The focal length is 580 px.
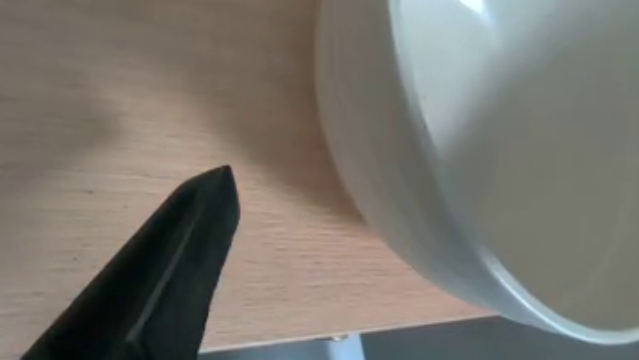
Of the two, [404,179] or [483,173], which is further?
[483,173]

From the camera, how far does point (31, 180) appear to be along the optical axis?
12.0cm

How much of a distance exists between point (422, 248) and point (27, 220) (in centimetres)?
7.6

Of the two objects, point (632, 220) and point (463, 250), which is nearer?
point (463, 250)

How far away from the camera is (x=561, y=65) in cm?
19.4

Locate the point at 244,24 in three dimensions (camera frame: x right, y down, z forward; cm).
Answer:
(-1.8, -3.9, 15.3)

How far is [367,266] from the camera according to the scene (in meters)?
0.164

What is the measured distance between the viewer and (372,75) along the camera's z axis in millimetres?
110

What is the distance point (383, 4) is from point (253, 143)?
0.191 ft

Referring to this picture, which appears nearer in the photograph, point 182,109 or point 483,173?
point 182,109

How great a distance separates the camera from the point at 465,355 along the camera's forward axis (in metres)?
0.734

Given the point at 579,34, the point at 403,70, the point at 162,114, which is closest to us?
the point at 403,70

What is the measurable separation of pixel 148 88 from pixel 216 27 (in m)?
0.024

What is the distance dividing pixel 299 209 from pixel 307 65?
0.040 metres

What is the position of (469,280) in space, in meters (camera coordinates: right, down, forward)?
(0.030, 0.020, 0.113)

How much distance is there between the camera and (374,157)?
11.9cm

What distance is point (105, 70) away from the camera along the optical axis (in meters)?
0.132

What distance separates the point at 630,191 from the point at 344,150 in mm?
110

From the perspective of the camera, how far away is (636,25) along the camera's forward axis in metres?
0.182

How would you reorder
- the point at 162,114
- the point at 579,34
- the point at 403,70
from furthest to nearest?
the point at 579,34, the point at 162,114, the point at 403,70

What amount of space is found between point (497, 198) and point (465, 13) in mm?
62

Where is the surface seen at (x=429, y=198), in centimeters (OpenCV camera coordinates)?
(2.1, 0.3, 10.6)

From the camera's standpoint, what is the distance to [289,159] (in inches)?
6.07
